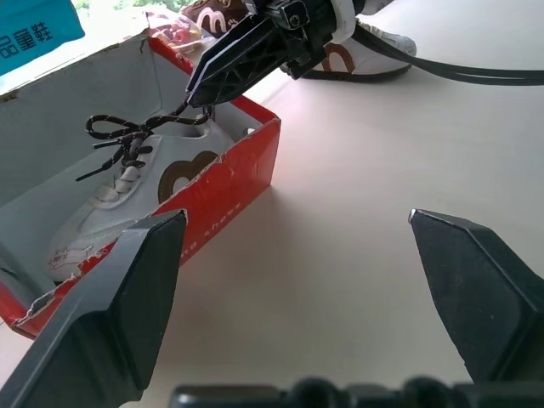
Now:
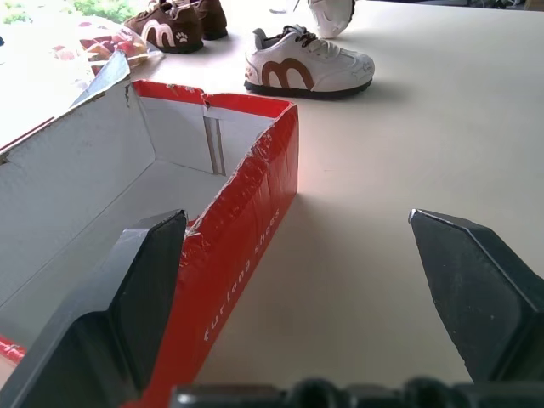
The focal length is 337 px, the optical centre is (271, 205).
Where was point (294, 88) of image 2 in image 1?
[335, 71]
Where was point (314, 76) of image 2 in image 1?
[356, 59]
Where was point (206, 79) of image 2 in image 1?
hidden
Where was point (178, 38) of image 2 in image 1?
[230, 24]
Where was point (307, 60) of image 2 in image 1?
[349, 45]
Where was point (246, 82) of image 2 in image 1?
hidden
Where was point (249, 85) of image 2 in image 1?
hidden
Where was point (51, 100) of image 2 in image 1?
hidden
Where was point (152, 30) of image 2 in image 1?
[206, 17]
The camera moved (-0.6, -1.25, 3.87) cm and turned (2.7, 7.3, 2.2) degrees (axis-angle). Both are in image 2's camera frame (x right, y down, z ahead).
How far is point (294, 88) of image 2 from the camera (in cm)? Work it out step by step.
In image 1: (335, 71)
Lens distortion: small
Without the rotation = (335, 71) rotated by (-2.7, -7.3, -2.2) degrees = (286, 89)
Parallax in x = 286 - 294 = -8 px, too small to triangulate
Depth by eye ≈ 39.8 cm
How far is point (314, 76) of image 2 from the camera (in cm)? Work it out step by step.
In image 1: (356, 59)
Lens distortion: small
Without the rotation = (356, 59) rotated by (-2.7, -7.3, -2.2) degrees = (305, 78)
Parallax in x = 305 - 314 = -9 px, too small to triangulate
Depth by eye ≈ 38.2 cm
